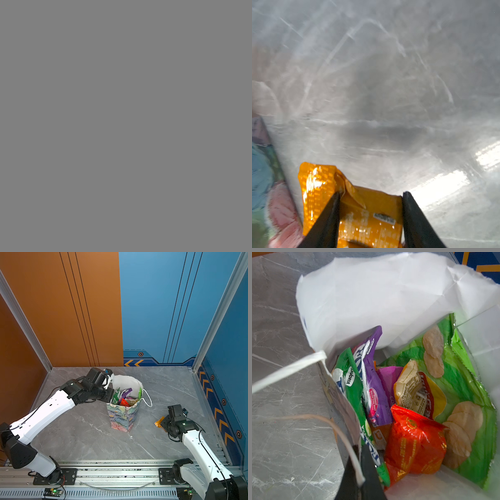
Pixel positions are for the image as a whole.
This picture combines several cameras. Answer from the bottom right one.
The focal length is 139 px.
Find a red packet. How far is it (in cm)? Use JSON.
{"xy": [414, 440], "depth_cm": 14.6}
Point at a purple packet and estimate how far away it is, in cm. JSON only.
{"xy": [374, 385], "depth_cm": 17.6}
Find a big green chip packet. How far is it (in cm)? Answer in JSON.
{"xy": [467, 385], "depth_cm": 16.0}
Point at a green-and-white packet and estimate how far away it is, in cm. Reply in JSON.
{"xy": [351, 389], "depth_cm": 14.8}
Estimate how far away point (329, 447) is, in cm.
31.0
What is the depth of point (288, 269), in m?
0.376
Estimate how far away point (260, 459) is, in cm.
28.4
